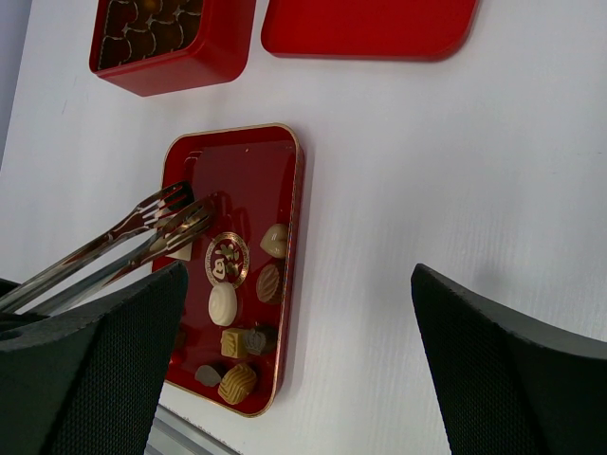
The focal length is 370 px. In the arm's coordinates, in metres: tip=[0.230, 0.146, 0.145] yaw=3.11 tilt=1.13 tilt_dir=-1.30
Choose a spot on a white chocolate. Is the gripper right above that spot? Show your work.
White chocolate: at (222, 299)
Where the gripper would land: (404, 280)
Offset right in the image ≈ -0.160 m
Offset up in the image ≈ -0.016 m
Image right, in the arm's axes = (cos(yaw), sin(yaw)) = (cos(3.11), sin(3.11)) = (-1.000, 0.032)
Image up, in the arm's axes = (-sin(yaw), cos(yaw)) = (-0.032, -1.000)
Move = offset right × image right + offset up × image up = -0.160 × (-1.000, 0.032) + (-0.016) × (-0.032, -1.000) = (0.161, 0.011) m
New position = tip + move = (0.230, 0.146) + (0.161, 0.011) = (0.391, 0.157) m
Distance to move = √(0.161² + 0.011²) = 0.161 m
Lined up (within 0.02 m)? 0.161 ≥ 0.02, so no
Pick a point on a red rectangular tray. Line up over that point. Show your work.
Red rectangular tray: at (215, 57)
Where the gripper would land: (404, 280)
Offset right in the image ≈ -0.151 m
Offset up in the image ≈ 0.201 m
Image right, in the arm's axes = (cos(yaw), sin(yaw)) = (cos(3.11), sin(3.11)) = (-1.000, 0.032)
Image up, in the arm's axes = (-sin(yaw), cos(yaw)) = (-0.032, -1.000)
Move = offset right × image right + offset up × image up = -0.151 × (-1.000, 0.032) + 0.201 × (-0.032, -1.000) = (0.145, -0.206) m
New position = tip + move = (0.230, 0.146) + (0.145, -0.206) = (0.375, -0.060) m
Distance to move = √(0.145² + (-0.206)²) = 0.252 m
Lined up already (within 0.02 m)? 0.252 ≥ 0.02, so no
